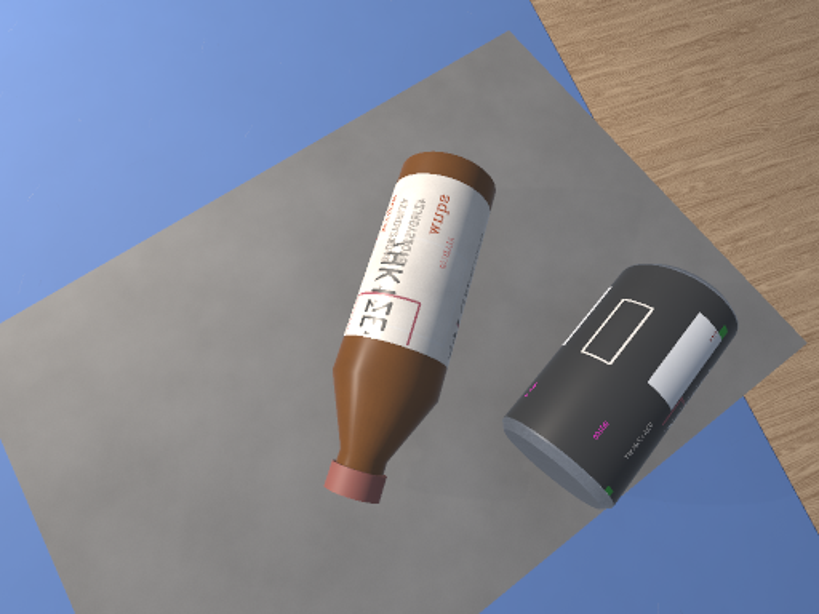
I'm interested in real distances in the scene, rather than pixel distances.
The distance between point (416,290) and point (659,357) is 12.2 cm.
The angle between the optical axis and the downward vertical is 16 degrees.
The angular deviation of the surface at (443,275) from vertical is 61 degrees.
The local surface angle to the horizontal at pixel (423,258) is 3 degrees.
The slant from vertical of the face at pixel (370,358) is 73 degrees.
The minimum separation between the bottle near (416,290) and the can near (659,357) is 3.6 cm.
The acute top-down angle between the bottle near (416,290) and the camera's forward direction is 17 degrees.
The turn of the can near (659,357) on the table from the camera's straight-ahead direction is 42 degrees.
